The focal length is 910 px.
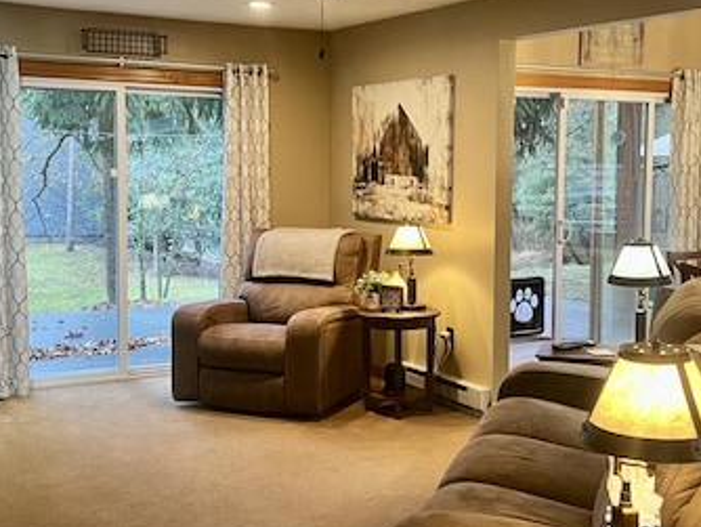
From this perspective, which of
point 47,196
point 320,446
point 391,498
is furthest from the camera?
point 47,196

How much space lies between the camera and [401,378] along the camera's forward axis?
5.74 m

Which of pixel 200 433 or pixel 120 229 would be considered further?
pixel 120 229

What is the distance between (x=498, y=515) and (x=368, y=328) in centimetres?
310

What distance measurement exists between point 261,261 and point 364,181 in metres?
0.99

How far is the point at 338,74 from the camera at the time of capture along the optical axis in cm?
688

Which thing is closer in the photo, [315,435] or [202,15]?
[315,435]

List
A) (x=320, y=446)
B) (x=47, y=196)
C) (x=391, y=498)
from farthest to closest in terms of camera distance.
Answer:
(x=47, y=196), (x=320, y=446), (x=391, y=498)

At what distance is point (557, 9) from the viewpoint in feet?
15.9

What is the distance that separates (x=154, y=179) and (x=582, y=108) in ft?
10.7

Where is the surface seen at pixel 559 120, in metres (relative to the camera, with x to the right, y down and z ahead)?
(1.58, -1.08, 6.74)

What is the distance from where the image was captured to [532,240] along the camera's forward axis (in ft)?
22.6

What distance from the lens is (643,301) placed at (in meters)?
4.27

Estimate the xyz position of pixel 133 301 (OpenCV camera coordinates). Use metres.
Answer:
(-1.55, 0.27, 6.59)

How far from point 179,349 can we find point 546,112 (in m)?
3.21

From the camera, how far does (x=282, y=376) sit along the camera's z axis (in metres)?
5.49

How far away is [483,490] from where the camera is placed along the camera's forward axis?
2.81m

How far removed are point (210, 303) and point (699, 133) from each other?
4.02 meters

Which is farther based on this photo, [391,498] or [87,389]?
[87,389]

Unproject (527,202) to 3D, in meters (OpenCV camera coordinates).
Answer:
(1.35, -0.47, 6.84)

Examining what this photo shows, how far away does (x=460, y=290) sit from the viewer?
574 cm

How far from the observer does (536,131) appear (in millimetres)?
6746

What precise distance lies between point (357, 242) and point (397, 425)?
4.45 ft
